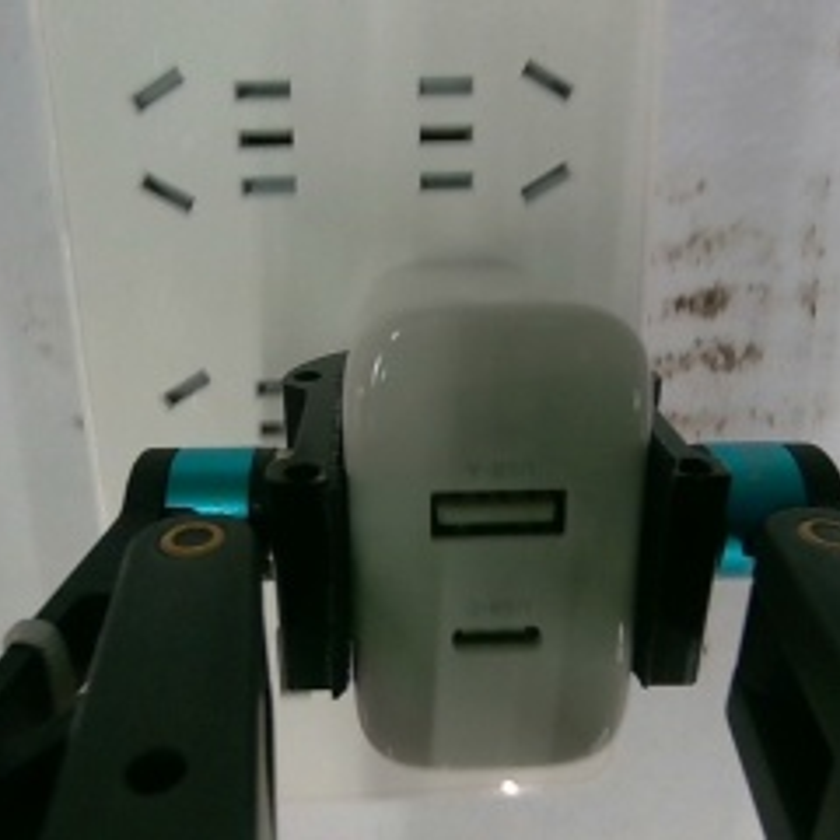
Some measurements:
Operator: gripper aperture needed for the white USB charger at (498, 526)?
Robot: 32 millimetres
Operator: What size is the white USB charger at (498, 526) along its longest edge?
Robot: 66 millimetres
